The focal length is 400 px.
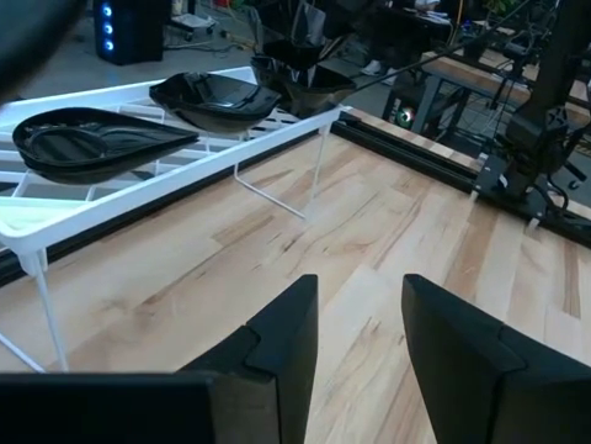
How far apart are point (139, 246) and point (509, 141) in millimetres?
573

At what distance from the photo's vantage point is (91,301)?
381 millimetres

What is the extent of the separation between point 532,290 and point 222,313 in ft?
1.270

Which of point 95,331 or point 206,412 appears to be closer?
point 206,412

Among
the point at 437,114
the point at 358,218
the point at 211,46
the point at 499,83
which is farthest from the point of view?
the point at 211,46

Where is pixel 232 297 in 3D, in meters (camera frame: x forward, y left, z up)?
(0.403, 0.062, -0.076)

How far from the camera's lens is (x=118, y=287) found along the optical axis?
1.301ft

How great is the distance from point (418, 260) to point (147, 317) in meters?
0.316

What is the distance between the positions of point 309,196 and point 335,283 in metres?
0.172

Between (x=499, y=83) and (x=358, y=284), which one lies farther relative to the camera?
(x=499, y=83)

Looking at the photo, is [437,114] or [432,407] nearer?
[432,407]

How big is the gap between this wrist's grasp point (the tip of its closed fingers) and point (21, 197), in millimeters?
212

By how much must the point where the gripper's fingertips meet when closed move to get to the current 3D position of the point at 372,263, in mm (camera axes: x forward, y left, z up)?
(368, -75, -30)

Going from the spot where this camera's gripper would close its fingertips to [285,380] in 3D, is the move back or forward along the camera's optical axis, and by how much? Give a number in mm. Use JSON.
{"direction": "back", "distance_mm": 44}

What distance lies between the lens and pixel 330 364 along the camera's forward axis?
351mm

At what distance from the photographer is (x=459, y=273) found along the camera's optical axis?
0.489 m

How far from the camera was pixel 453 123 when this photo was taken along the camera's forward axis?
2651mm

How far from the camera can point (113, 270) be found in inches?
16.24

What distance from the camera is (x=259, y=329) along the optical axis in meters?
0.073

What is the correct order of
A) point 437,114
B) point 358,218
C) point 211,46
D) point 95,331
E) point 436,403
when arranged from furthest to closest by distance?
point 211,46
point 437,114
point 358,218
point 95,331
point 436,403

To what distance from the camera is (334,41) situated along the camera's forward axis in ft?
1.180

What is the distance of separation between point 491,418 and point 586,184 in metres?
3.639

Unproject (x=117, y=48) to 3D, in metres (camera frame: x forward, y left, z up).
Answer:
(3.198, 1.373, 1.342)

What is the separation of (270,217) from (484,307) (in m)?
0.281

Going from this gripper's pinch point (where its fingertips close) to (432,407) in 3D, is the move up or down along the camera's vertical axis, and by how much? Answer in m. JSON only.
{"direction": "down", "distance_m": 0.020}

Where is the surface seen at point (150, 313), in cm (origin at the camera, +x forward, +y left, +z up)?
(37.8, 13.3, -8.5)

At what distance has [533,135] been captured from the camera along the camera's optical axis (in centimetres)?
58.1
